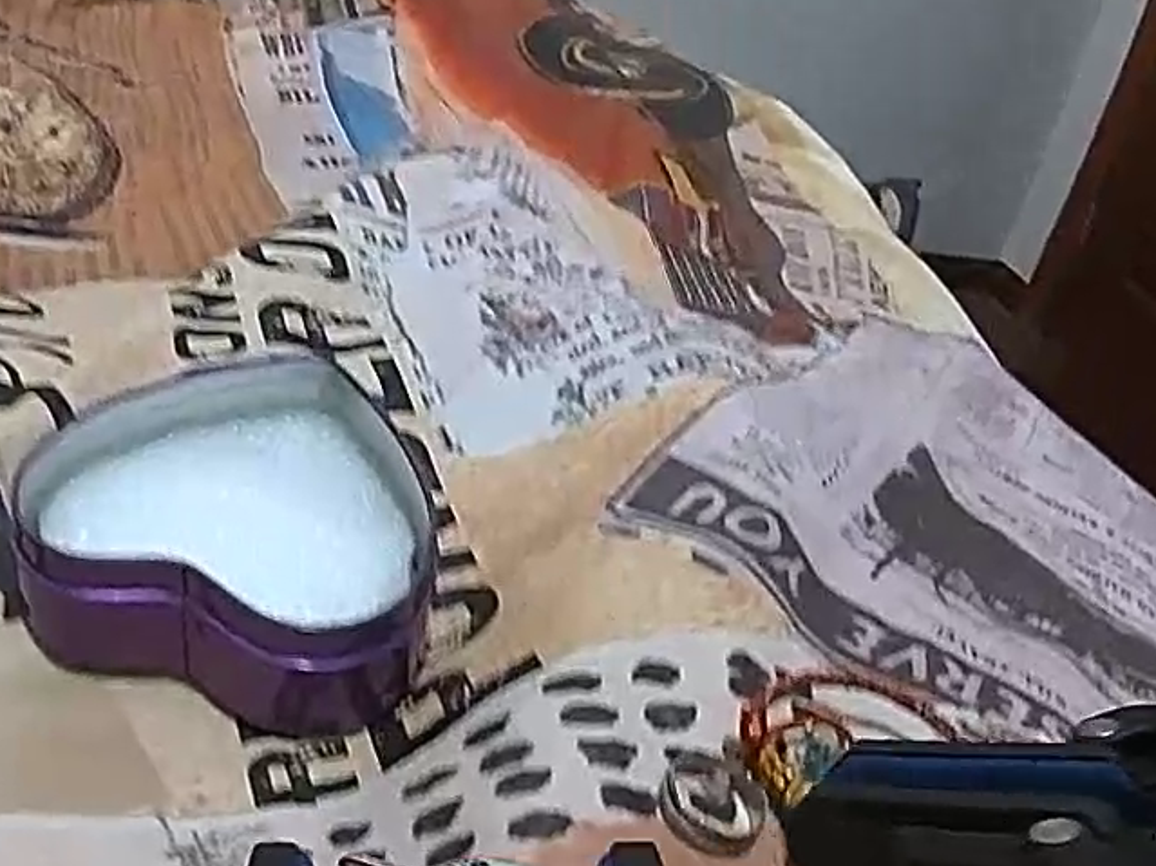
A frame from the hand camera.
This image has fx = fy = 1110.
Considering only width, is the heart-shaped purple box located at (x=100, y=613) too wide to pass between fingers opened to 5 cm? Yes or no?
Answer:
Yes.
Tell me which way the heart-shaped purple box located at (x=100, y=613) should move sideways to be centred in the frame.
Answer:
right
